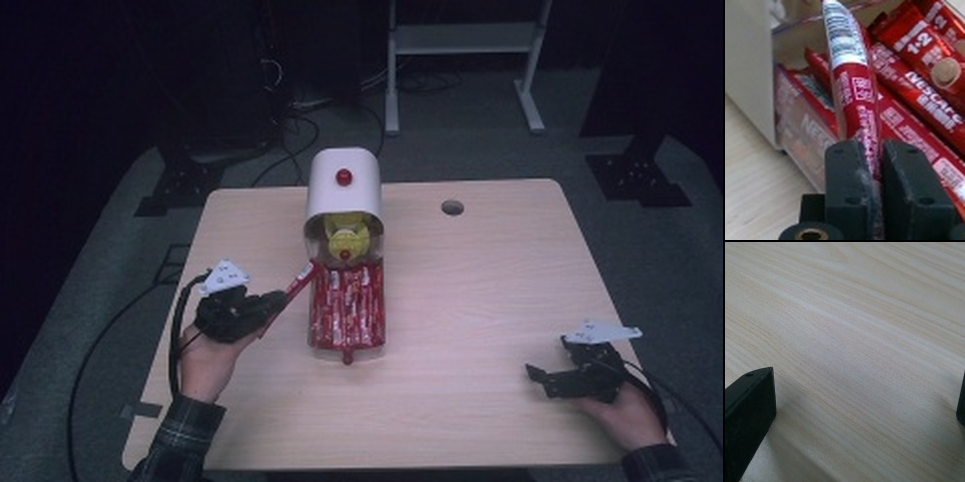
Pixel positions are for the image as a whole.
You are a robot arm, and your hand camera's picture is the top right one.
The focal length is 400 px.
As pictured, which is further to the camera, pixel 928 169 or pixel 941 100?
pixel 941 100

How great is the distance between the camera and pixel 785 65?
0.211 metres

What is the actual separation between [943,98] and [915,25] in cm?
4.3

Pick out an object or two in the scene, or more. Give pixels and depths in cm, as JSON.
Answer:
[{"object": "coffee stick", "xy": [851, 74], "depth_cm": 13.5}]

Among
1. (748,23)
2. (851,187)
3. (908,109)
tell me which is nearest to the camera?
(851,187)

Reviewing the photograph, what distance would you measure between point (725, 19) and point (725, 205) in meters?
0.104

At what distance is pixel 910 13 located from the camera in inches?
8.76

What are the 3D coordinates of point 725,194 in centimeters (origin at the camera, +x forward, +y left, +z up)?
(23.3, 7.1, -4.4)

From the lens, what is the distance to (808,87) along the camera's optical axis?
20.6 cm

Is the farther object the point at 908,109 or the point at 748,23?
the point at 908,109

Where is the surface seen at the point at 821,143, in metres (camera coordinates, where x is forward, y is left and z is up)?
(0.192, 0.011, -0.011)

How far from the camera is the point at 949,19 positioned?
243 mm

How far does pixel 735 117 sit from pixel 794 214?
8.6 centimetres

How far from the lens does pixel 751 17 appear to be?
0.606 ft

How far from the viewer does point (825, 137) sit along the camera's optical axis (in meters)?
0.189

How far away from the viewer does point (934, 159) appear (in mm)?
187

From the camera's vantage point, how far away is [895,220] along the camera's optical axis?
0.277ft

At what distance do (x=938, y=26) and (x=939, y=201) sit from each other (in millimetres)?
188
